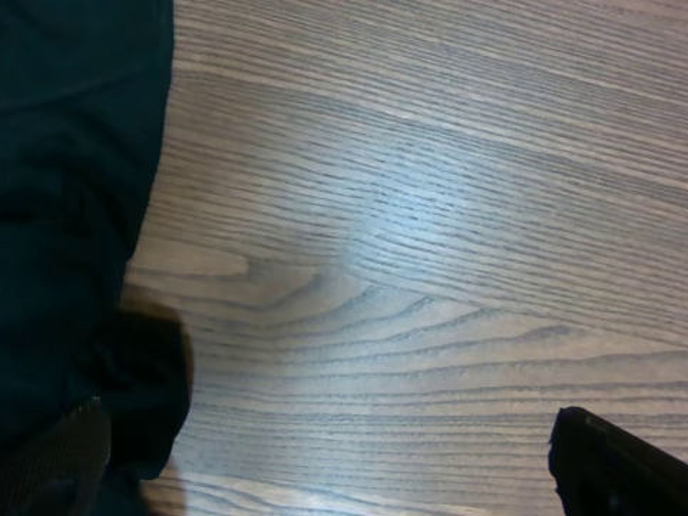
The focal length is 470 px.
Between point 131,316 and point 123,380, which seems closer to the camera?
point 123,380

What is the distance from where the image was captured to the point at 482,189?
0.841ft

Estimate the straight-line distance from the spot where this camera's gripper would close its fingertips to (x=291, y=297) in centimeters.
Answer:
15.7

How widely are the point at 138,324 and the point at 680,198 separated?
0.31m

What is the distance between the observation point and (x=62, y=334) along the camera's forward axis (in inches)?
8.23

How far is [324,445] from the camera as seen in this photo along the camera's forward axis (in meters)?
0.26

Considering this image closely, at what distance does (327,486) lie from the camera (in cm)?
26.4

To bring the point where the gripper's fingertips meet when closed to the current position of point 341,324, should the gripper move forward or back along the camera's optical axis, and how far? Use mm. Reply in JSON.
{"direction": "forward", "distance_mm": 159}

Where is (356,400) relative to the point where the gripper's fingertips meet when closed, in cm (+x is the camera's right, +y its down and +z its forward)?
(1.0, 4.6, 16.5)

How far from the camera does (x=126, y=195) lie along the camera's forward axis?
0.734 feet

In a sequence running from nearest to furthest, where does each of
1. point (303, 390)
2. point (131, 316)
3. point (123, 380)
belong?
1. point (123, 380)
2. point (131, 316)
3. point (303, 390)

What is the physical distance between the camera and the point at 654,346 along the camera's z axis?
0.28 metres

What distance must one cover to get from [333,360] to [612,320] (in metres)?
0.17

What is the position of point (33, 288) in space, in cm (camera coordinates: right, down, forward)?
(-14.2, 1.4, 20.8)

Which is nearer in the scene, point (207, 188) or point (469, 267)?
point (207, 188)

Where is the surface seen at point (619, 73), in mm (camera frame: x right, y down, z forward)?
(153, -102, 260)

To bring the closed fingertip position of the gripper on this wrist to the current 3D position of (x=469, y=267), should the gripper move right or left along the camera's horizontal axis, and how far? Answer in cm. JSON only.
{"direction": "right", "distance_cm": 7.3}

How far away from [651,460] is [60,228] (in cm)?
22.8

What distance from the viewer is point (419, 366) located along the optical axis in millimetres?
263

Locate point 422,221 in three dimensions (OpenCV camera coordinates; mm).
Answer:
(42, -20, 254)

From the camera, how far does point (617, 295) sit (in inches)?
10.79

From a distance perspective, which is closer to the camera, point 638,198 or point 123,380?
point 123,380

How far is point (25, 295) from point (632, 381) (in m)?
0.33

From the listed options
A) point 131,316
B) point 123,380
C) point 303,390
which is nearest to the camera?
point 123,380

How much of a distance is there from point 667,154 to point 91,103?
0.31m

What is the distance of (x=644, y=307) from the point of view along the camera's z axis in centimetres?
27.7

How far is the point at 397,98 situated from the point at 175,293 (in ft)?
0.51
